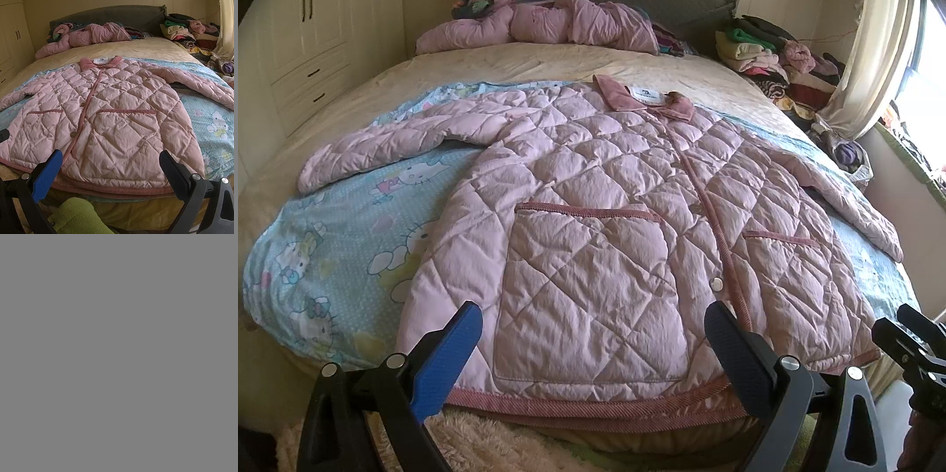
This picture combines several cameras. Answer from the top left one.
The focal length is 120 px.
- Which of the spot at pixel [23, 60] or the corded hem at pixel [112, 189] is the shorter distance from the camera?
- the corded hem at pixel [112, 189]
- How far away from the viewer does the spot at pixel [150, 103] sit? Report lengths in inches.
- 11.4 in
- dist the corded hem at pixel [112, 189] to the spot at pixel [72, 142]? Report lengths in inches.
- 4.9 in
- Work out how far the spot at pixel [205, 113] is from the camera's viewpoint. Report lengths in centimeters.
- 28.9 cm
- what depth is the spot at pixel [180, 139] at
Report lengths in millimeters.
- 210 mm
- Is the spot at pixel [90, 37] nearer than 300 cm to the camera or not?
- yes
